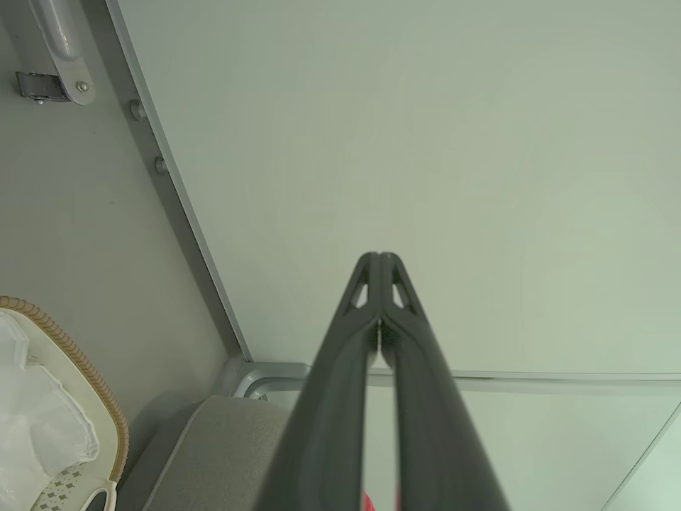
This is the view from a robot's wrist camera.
- please estimate depth for the spot at (550,20)
Measure in inches. A rough figure will do.
- 17 inches from the camera.
- Which lies at the greater depth: the spot at (230,77) or the spot at (474,244)?
- The spot at (474,244) lies farther out.
- Find the distance between the spot at (106,177) and the camera. Measure in inches. A rough figure will do.
- 24 inches or so.
- How far away does the spot at (119,101) sit from the point where this was shot, in inches? A rough figure will do.
- The depth is 25 inches.
- Give the depth of the spot at (331,192) relative to the camera. Measure in inches. A rough figure will do.
- Approximately 25 inches.
- How far would I have to move to get from the spot at (230,77) to the spot at (128,244) in a straight line, in inches? A rough figure will do.
- Roughly 14 inches.
- Estimate how far from the lens the spot at (128,244) is. Measure in inches. A rough figure will do.
- Roughly 26 inches from the viewpoint.
- how far away is the spot at (119,101) from the spot at (550,20)
Measure in inches. A rough figure will do.
- They're about 28 inches apart.
